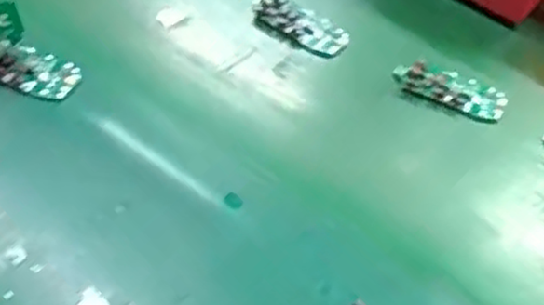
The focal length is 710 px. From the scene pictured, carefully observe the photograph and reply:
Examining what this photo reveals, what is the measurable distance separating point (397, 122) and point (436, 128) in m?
0.035

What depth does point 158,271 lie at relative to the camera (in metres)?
0.476

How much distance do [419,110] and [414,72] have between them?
3.5cm

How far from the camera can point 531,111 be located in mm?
666

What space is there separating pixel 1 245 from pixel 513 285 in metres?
0.363

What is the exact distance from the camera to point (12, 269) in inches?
18.06

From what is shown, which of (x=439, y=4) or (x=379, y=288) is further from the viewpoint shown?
(x=439, y=4)

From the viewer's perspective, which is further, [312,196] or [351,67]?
[351,67]

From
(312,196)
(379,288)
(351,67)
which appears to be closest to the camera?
(379,288)

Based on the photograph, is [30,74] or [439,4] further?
[439,4]

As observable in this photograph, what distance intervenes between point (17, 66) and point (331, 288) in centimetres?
31.4

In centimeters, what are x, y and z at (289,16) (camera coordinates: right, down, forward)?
(1.5, -13.0, 69.8)

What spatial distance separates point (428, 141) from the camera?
64.0 cm

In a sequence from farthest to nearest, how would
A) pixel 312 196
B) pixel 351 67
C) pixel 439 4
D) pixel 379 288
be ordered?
pixel 439 4
pixel 351 67
pixel 312 196
pixel 379 288

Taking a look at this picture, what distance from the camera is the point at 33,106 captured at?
560 mm

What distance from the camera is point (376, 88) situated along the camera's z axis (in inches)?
26.22

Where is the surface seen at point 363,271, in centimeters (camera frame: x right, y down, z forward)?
(6.5, 8.5, 51.1)

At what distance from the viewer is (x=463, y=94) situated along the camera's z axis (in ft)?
2.158

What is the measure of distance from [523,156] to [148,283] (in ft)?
1.151

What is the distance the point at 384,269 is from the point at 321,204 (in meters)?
0.072

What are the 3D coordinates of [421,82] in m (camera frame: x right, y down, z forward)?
(0.133, -0.062, 0.659)

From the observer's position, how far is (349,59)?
0.684 meters

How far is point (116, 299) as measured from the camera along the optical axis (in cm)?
45.4
